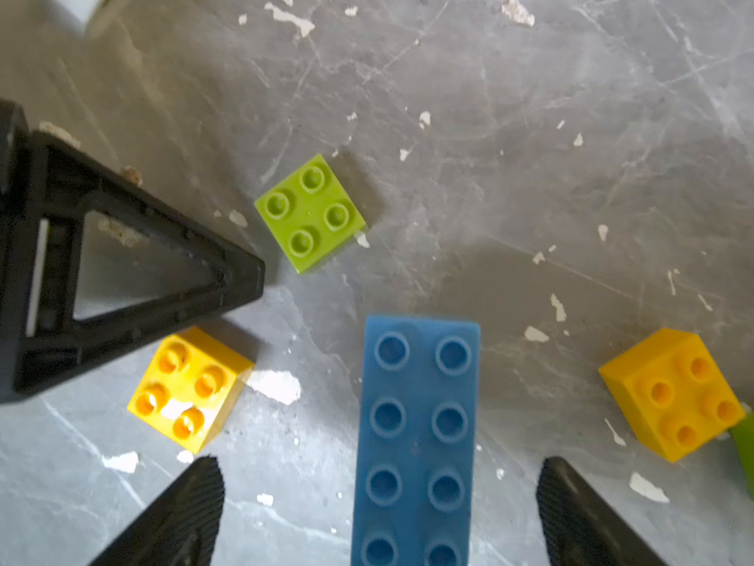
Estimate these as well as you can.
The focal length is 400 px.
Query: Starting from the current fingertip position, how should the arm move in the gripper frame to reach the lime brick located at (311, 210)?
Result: Left: 25 millimeters, up: 33 millimeters, forward: 80 millimeters
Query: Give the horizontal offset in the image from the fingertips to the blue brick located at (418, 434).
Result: Right: 10 millimeters
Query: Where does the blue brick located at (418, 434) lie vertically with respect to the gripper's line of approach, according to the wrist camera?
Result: Up: 10 millimeters
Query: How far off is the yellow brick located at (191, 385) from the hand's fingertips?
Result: 84 millimeters
